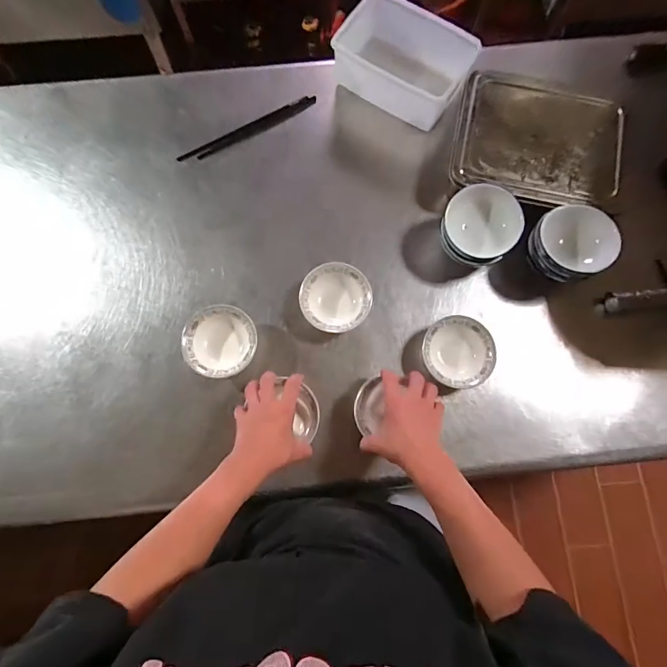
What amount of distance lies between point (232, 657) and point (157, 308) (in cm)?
51.1

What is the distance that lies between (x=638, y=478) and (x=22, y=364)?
170.8 cm

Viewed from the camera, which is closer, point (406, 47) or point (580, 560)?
point (406, 47)

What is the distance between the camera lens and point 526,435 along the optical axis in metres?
0.599

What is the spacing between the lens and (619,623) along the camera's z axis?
4.189ft

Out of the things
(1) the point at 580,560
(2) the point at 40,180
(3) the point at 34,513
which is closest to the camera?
(3) the point at 34,513

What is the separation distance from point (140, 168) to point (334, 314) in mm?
446

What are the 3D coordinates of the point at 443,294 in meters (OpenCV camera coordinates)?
(0.182, -0.064, 0.642)

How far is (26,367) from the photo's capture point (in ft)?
2.016

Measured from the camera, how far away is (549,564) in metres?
1.275

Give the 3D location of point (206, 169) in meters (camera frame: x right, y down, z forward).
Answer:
(-0.226, -0.292, 0.691)

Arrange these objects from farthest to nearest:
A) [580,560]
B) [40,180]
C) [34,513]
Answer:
[580,560], [40,180], [34,513]

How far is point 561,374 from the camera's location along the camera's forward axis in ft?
1.998

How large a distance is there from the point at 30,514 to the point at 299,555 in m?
0.476

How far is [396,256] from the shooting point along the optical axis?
0.654m

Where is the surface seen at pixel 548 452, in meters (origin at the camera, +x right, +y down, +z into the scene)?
(0.326, 0.180, 0.590)

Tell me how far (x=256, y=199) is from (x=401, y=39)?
0.392 metres

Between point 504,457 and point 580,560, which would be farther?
point 580,560

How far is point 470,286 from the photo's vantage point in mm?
652

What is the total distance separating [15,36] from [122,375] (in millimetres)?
1408

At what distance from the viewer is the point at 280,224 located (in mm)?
693

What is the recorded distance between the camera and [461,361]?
616 mm
